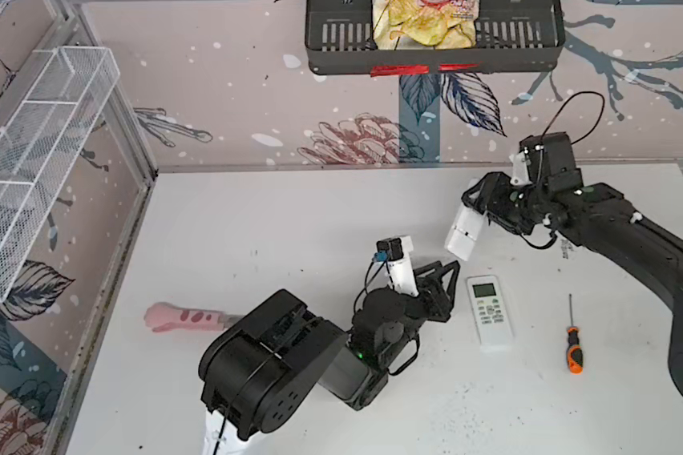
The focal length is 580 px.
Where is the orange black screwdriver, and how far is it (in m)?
(575, 356), 0.946 m
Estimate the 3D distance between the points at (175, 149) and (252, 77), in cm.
26.1
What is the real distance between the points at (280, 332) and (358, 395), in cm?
18.0
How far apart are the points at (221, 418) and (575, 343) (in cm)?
60.6
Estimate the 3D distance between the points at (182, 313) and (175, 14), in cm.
51.7
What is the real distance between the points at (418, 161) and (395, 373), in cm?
54.2
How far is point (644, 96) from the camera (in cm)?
115.4
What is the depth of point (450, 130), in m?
1.221
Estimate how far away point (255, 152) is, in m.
1.249
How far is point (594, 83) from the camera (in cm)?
113.4
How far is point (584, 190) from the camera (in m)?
0.740
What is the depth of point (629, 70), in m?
1.118
